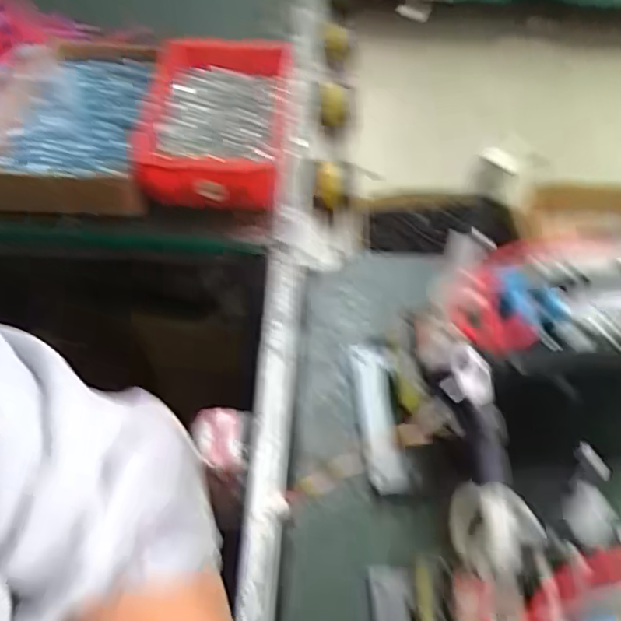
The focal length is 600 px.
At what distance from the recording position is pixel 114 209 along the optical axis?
57.1 centimetres

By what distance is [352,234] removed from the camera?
673 millimetres

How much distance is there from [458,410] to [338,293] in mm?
193

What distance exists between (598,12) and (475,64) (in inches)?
7.82

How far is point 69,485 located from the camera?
26.2cm

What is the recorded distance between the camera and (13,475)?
0.24 meters

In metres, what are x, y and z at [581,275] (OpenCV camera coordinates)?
(0.154, -0.020, 0.342)

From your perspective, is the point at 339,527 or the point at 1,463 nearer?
the point at 1,463

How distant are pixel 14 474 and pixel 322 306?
1.020ft

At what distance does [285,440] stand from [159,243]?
24.0cm

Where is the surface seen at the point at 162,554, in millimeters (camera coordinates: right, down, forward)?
(-69, 113, 279)

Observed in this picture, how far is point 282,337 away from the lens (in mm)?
493

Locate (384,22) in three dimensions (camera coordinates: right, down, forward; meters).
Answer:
(0.113, -0.439, 0.918)

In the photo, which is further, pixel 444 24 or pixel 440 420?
pixel 444 24

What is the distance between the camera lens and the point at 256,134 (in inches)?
23.86

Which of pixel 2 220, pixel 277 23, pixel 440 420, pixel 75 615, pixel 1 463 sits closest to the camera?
pixel 1 463

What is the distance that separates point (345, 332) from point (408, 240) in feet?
0.62

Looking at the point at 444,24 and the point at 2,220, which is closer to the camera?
the point at 2,220

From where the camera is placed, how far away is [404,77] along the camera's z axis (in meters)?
0.88

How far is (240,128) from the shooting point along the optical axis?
60.5 centimetres

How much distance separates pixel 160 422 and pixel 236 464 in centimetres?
13.3

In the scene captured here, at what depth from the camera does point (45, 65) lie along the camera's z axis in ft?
2.05

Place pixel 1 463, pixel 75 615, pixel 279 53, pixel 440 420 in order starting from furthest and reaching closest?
pixel 279 53 > pixel 440 420 > pixel 75 615 > pixel 1 463
